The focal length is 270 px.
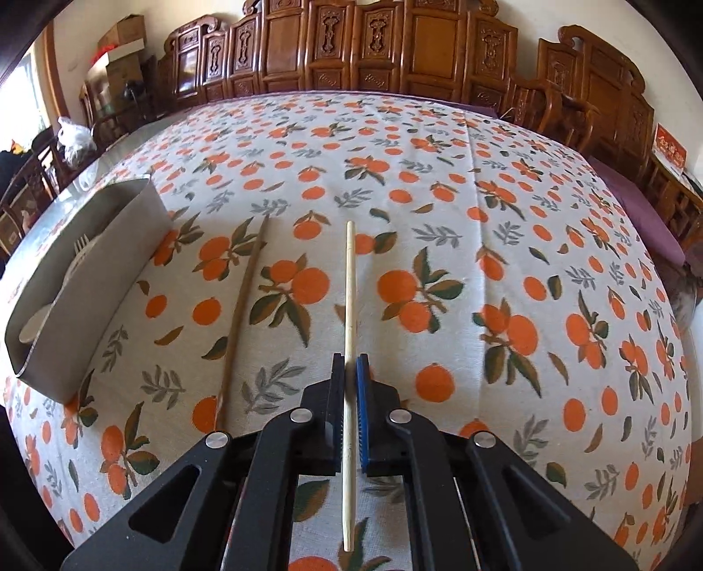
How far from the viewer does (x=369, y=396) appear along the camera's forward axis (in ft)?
0.292

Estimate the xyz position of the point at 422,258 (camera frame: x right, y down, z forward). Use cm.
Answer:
(4.9, -2.6, 17.9)

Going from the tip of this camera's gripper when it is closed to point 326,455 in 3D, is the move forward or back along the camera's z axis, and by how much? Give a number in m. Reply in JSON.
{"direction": "back", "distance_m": 0.063}

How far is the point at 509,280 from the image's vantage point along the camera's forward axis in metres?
0.166

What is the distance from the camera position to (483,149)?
0.979 feet

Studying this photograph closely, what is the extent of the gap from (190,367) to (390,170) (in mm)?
244

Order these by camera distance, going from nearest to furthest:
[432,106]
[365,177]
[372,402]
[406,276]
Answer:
[372,402] < [406,276] < [365,177] < [432,106]

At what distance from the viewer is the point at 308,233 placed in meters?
0.195

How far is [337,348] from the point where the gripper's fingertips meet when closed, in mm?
17

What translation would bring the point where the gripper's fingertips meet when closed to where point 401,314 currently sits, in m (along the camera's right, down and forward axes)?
(0.028, -0.026, 0.024)

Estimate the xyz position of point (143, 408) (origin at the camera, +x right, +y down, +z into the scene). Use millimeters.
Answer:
(-123, 67, 116)

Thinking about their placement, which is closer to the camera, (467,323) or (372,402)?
(372,402)

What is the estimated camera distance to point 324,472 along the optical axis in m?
0.065

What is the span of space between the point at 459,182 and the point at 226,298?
0.776ft

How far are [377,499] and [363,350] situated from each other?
0.077 m

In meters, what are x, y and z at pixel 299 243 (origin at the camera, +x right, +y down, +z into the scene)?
(-0.036, -0.038, 0.189)

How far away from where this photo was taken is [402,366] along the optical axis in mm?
135

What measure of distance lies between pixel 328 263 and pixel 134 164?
1.637 ft

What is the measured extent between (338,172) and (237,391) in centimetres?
21.6

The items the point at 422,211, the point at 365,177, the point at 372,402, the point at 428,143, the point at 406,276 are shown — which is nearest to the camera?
the point at 372,402

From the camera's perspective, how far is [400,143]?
295mm

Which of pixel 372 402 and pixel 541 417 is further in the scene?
pixel 541 417

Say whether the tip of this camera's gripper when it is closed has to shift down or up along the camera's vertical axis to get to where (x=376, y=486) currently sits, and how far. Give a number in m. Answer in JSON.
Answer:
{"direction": "down", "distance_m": 0.049}

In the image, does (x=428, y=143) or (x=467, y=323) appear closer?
(x=467, y=323)

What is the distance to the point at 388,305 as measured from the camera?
0.157 metres

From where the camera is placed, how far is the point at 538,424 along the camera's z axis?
4.30 inches

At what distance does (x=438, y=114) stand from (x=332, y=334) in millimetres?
461
